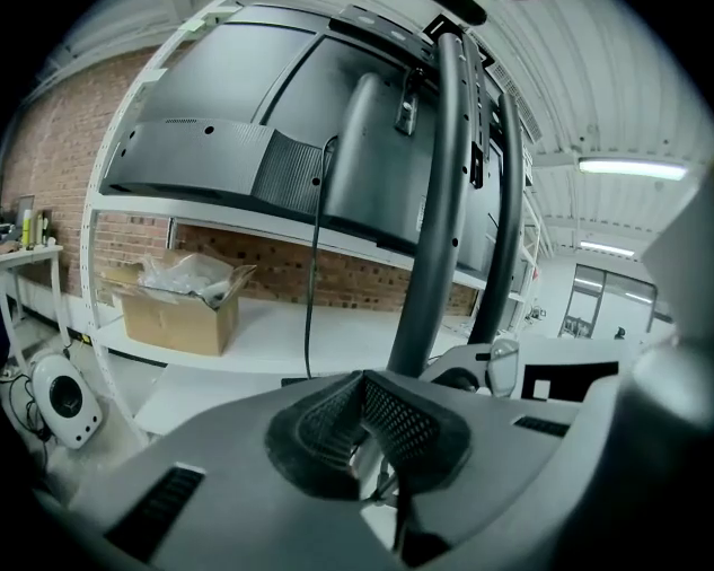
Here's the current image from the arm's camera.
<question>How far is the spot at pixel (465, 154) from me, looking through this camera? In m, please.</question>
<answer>0.158 m</answer>
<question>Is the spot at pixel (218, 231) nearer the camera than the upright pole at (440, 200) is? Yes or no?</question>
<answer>No</answer>
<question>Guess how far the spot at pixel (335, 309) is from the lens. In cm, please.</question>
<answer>115.8 cm</answer>
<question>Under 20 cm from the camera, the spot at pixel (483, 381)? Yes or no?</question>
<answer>Yes</answer>
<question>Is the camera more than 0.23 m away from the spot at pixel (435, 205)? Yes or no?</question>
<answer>No</answer>
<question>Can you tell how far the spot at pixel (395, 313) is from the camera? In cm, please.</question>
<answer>143.7 cm</answer>
